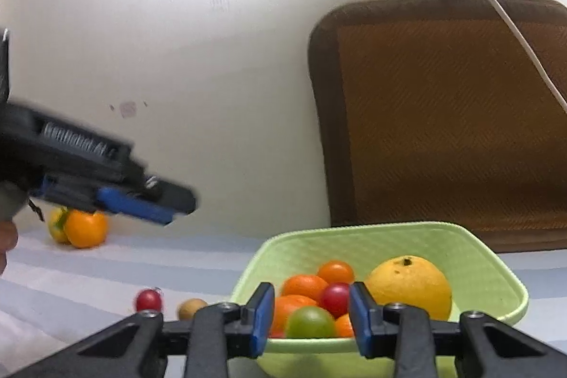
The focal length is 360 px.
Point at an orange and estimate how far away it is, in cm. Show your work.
Pixel: (335, 271)
Opposite edges: (318, 271), (353, 272)
Span in pixels = sqrt((353 - 318)**2 + (272 - 271)**2) = 35 px
True span ~ 3.0 cm
Depth = focal length * true span / span in pixels = 360 * 3.0 / 35 = 30.9 cm
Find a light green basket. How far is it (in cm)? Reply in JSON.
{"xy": [483, 284], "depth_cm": 22.0}
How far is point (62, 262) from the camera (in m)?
0.441
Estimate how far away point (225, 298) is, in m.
0.318
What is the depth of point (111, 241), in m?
0.537
